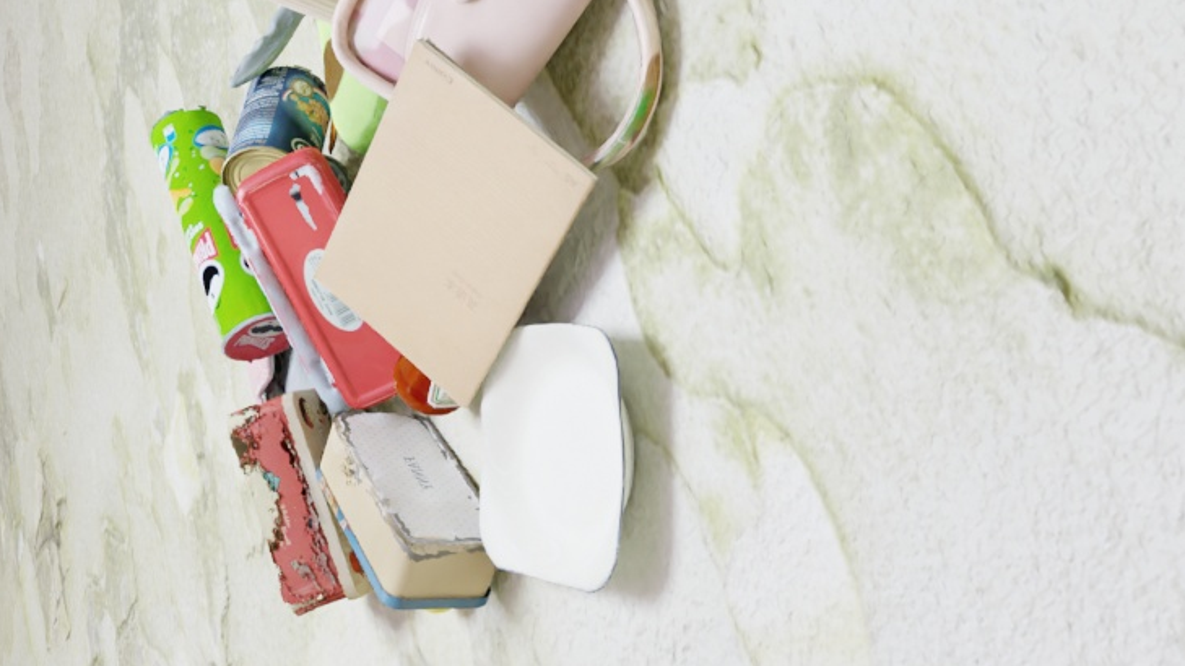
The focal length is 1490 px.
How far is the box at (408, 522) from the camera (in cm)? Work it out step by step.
Edge pixels: (407, 414), (407, 610)
Physical size parallel to the image plane: about 14.1 cm
Apparent size = 610 - 414 = 196 px
Depth = focal length * physical size / apparent size = 1490 * 14.1 / 196 = 107.2 cm
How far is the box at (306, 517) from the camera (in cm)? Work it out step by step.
Edge pixels: (270, 399), (336, 602)
Physical size parallel to the image plane: about 16.9 cm
Apparent size = sqrt((336 - 270)^2 + (602 - 399)^2) = 213 px
Depth = focal length * physical size / apparent size = 1490 * 16.9 / 213 = 118.2 cm
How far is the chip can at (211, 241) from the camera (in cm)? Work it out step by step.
Edge pixels: (180, 108), (263, 358)
Physical size parallel to the image plane: about 23.1 cm
Apparent size = sqrt((263 - 180)^2 + (358 - 108)^2) = 263 px
Depth = focal length * physical size / apparent size = 1490 * 23.1 / 263 = 130.9 cm
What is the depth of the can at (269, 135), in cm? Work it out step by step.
Edge pixels: (320, 77), (223, 183)
Physical size parallel to the image plane: about 11.9 cm
Apparent size = sqrt((320 - 223)^2 + (183 - 77)^2) = 144 px
Depth = focal length * physical size / apparent size = 1490 * 11.9 / 144 = 123.1 cm
